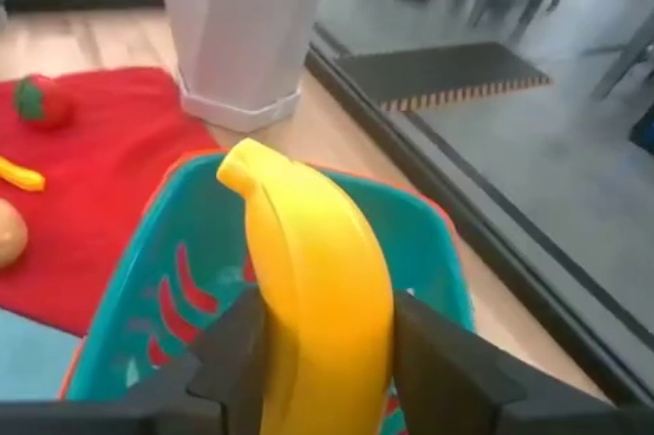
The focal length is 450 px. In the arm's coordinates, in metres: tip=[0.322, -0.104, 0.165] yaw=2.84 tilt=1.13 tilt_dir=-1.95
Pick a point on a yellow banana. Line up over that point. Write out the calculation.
Yellow banana: pixel (311, 279)
Spot straight below the gripper: (324, 323)
Gap right in the picture ≈ -0.008 m
Gap up in the picture ≈ -0.001 m
Picture right, in the arm's axes = (cos(yaw), sin(yaw)) = (cos(2.84), sin(2.84)) = (-0.955, 0.297)
Picture up, in the arm's axes = (-sin(yaw), cos(yaw)) = (-0.297, -0.955)
Move = gap right × picture right + gap up × picture up = -0.008 × (-0.955, 0.297) + (-0.001) × (-0.297, -0.955) = (0.008, -0.001) m
Target = tip + move = (0.322, -0.104) + (0.008, -0.001) = (0.330, -0.105) m
Distance to move = √(0.008² + (-0.001)²) = 0.008 m
Already lined up (within 0.02 m)? 0.008 < 0.02, so yes
